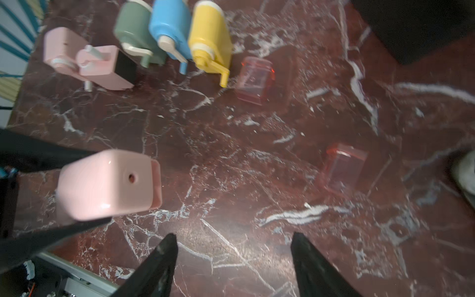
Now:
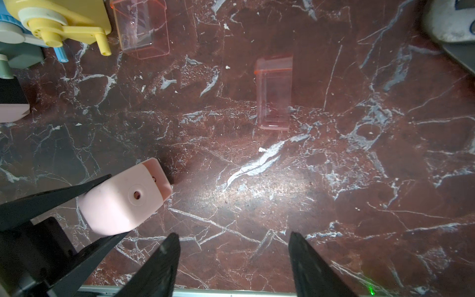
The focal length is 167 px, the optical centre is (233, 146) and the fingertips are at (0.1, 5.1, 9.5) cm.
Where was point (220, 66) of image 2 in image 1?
[297, 130]
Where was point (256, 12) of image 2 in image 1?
[336, 111]
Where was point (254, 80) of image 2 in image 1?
[321, 152]
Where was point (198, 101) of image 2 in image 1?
[269, 145]
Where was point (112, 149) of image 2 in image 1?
[178, 147]
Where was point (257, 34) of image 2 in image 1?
[332, 124]
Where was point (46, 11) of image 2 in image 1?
[211, 49]
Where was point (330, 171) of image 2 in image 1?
[360, 249]
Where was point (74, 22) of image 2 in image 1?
[216, 60]
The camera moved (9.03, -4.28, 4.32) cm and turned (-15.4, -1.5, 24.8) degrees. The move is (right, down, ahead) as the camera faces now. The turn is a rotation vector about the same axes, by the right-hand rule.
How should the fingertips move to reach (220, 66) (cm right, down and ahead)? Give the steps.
Match in image 1: (297, 130)
Lens distortion: small
Corrected for the turn = (297, 130) rotated by (15.4, 1.5, -24.8) degrees = (284, 53)
Disparity in x = 284 − 220 = 64 px
Pixels from centre = 284 − 233 = 51 px
Depth = (focal length × move right − pixels from centre × move ahead) ÷ disparity = (167 × 9.03 − 51 × 4.32) ÷ 64 = (1508.01 − 220.32) ÷ 64 = 1287.69 ÷ 64 = 20.1 cm
Right of the camera ≈ -1.6 cm
Down from the camera ≈ -9.0 cm
From the fingertips = (right, down, depth) − fingertips = (-1.6, -9.0, 20.1) − (0.1, 5.1, 9.5) = (-1.7, -14.1, 10.6) cm
Would the fingertips close on that exact spot? no
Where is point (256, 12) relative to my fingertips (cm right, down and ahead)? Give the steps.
Match in image 1: (336, 111)
Lens distortion: small
Corrected for the turn = (336, 111) rotated by (15.4, 1.5, -24.8) degrees = (318, 10)
Disparity in x = 318 − 256 = 62 px
Pixels from centre = 318 − 233 = 85 px
Depth = (focal length × move right − pixels from centre × move ahead) ÷ disparity = (167 × 9.03 − 85 × 4.32) ÷ 62 = (1508.01 − 367.2) ÷ 62 = 1140.81 ÷ 62 = 18.4 cm
Right of the camera ≈ 2.5 cm
Down from the camera ≈ -13.7 cm
From the fingertips = (right, down, depth) − fingertips = (2.5, -13.7, 18.4) − (0.1, 5.1, 9.5) = (2.4, -18.8, 8.9) cm
Would the fingertips close on that exact spot? no
